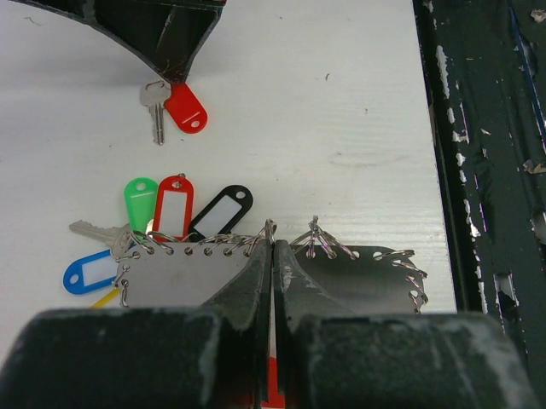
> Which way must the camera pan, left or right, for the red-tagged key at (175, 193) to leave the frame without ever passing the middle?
Right
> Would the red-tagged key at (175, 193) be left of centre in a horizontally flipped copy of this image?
No
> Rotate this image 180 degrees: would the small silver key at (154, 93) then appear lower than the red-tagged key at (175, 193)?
Yes
